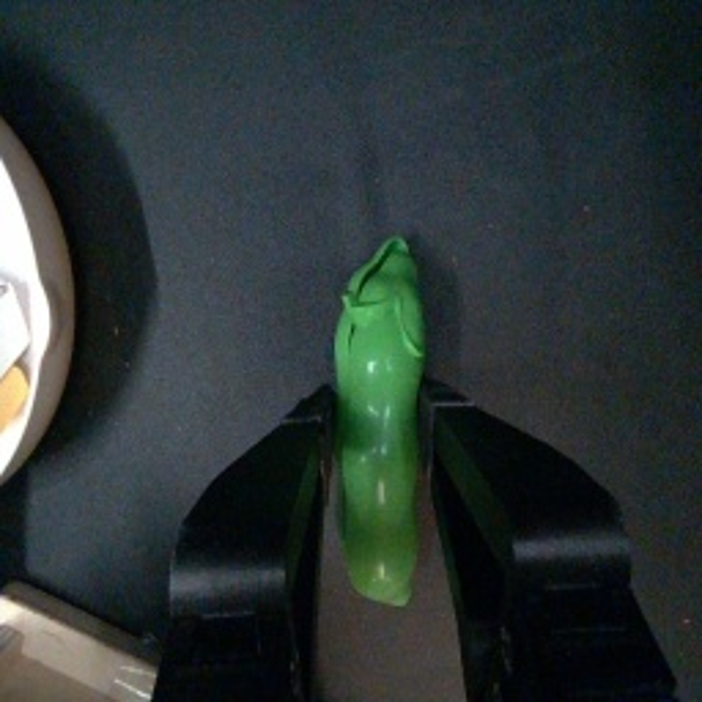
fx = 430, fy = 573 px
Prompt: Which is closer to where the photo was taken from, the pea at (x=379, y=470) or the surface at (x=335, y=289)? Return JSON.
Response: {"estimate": "pea at (x=379, y=470)"}

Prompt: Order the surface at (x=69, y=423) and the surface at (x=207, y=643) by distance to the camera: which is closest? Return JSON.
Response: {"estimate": "surface at (x=207, y=643)"}

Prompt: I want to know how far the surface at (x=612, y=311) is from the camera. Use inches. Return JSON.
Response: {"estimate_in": 5.8}

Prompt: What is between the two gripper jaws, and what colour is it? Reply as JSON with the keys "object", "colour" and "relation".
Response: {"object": "pea pod", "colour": "green", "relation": "between the gripper jaws"}

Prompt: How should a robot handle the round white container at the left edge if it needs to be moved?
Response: Grip it by the rim and keep it level so the things inside don't spill.

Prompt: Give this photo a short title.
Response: Pea Pod in a Gripper

